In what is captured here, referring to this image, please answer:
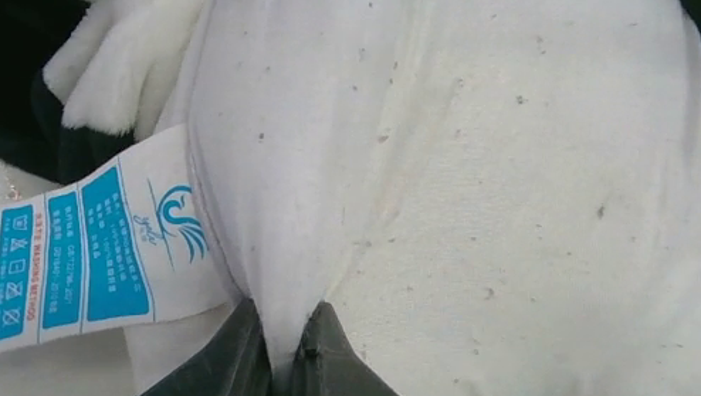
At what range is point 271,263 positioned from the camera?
14.6cm

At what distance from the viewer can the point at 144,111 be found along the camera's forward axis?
0.724ft

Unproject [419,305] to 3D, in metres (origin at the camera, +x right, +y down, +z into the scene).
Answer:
(0.024, 0.038, 0.218)

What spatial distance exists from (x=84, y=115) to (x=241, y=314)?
0.428ft

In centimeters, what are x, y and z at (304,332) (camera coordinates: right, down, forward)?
(-0.9, 2.6, 11.7)

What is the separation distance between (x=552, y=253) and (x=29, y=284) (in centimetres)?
19.2

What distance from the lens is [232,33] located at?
0.199m

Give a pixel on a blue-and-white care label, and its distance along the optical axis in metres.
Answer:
(68,267), 0.176 metres

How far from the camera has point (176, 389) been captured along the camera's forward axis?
0.086 meters

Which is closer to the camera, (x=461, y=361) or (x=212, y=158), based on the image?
(x=212, y=158)

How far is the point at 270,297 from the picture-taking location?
0.137 meters

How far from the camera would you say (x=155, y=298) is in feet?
0.542

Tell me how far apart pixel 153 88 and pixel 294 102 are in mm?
64

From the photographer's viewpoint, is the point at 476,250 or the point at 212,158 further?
the point at 476,250

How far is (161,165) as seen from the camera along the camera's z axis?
18.2 centimetres

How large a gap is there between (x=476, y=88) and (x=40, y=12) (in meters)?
0.180

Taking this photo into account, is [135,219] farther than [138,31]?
No

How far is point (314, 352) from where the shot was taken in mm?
104
